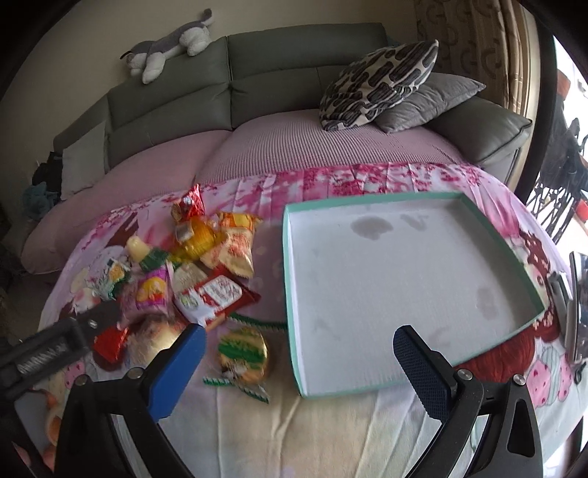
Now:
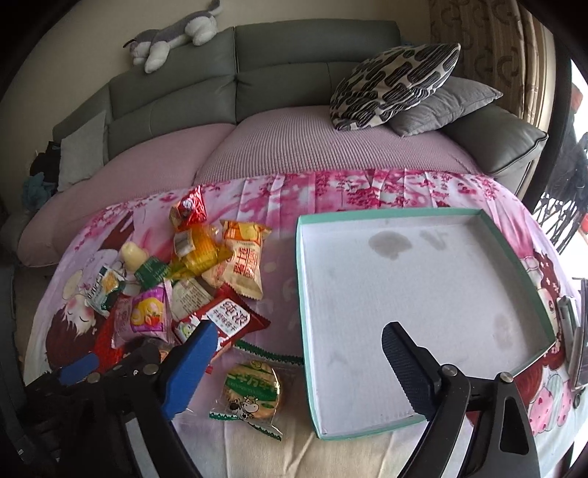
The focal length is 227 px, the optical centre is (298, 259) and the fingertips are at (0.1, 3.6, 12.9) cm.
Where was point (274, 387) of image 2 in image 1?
[261, 349]
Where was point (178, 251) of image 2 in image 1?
[179, 238]
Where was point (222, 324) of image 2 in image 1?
[217, 296]
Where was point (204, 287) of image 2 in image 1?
[202, 269]
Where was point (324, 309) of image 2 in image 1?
[309, 283]
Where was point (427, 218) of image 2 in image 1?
[408, 203]
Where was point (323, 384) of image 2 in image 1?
[308, 350]
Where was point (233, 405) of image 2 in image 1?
[224, 368]
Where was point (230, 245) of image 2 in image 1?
[225, 230]
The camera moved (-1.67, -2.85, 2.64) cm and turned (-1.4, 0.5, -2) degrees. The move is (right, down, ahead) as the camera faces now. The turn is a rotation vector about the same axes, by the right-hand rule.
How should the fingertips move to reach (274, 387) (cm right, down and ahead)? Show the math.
In image 1: (261, 349)
Lens distortion: too large to triangulate
Depth ~ 15.8 cm
Right of the camera ~ -1.9 cm
Down from the camera ~ 10.1 cm
Offset = (right, down, depth) - fingertips = (-1.9, 10.1, 15.8) - (0.1, 3.6, 12.9) = (-2.0, 6.5, 2.9) cm
Would the fingertips close on that exact spot? no
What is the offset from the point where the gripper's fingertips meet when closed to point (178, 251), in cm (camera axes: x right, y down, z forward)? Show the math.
In image 1: (179, 238)
Lens distortion: too large to triangulate
Depth ~ 21.6 cm
Right of the camera ~ -12.6 cm
Down from the camera ~ -0.8 cm
Offset = (right, down, depth) - fingertips = (-12.6, -0.8, 21.6) - (0.1, 3.6, 12.9) = (-12.7, -4.4, 8.7) cm
Would the fingertips close on that exact spot? no
